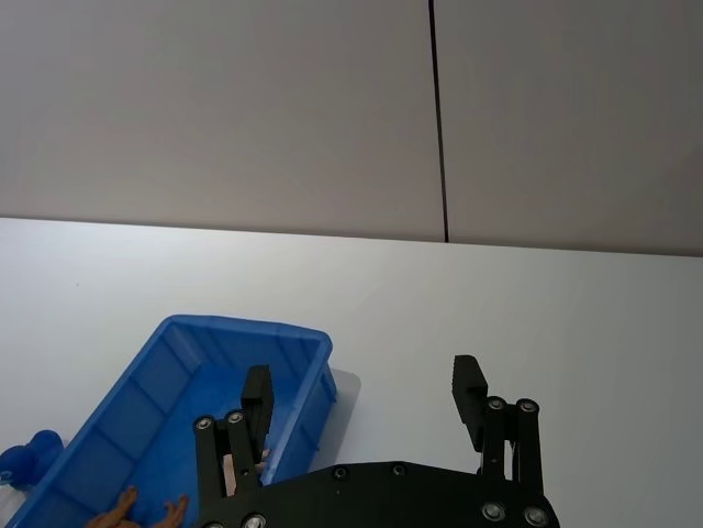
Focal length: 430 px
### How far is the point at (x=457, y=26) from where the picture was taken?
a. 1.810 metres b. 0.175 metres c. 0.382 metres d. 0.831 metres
c.

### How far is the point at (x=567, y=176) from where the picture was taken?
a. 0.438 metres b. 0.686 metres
a.

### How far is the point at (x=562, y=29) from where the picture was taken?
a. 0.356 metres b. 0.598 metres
a.

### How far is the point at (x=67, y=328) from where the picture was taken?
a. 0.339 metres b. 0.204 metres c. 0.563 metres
c.

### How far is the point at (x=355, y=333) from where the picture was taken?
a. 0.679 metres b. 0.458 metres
b.

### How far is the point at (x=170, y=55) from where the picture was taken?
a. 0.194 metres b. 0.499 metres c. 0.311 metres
b.

